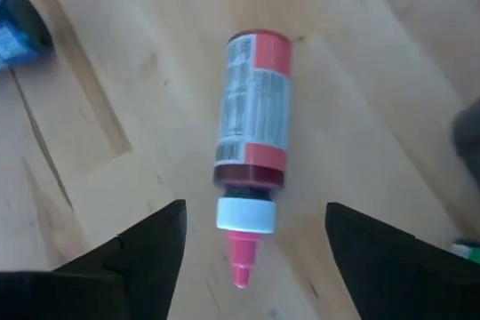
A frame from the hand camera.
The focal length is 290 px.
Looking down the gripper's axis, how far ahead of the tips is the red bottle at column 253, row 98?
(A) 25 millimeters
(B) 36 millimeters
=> B
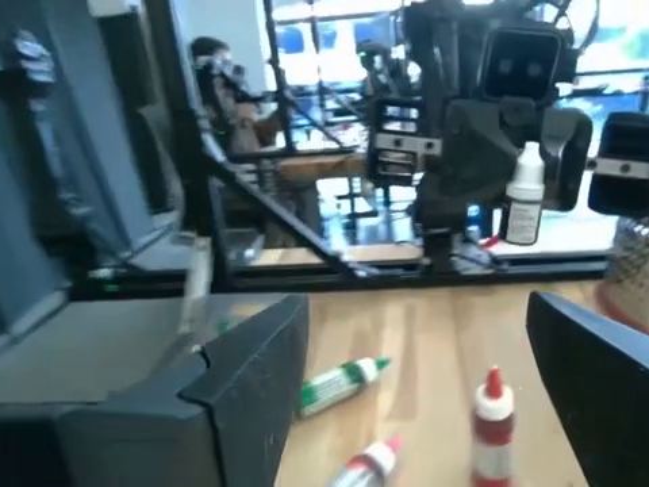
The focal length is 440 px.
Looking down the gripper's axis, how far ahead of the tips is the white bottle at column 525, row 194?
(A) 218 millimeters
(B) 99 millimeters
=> B
